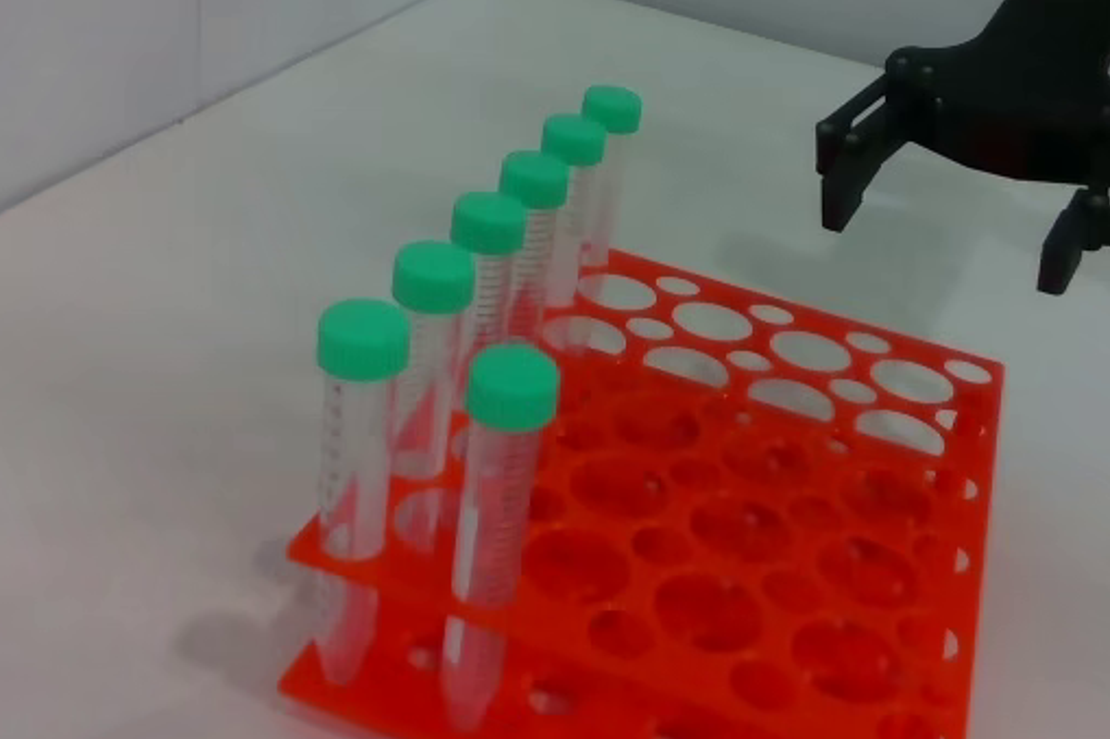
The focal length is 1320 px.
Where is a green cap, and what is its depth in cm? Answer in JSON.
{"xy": [513, 382], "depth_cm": 29.7}
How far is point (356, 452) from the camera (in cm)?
31.7
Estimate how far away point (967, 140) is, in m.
0.457
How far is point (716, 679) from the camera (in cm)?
32.0
